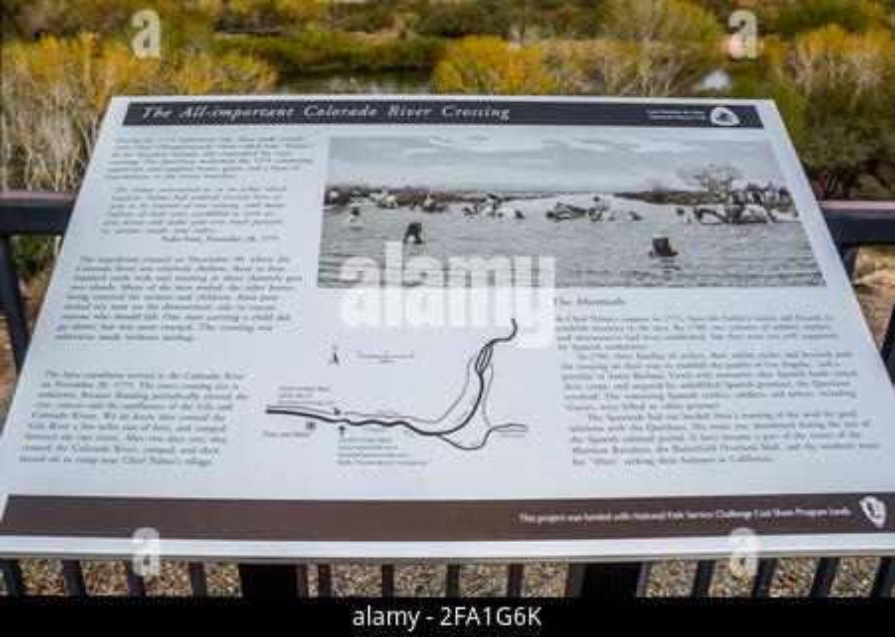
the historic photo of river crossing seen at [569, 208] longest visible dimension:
19 inches
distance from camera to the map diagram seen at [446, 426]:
42 inches
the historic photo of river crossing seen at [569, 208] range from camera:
47 inches
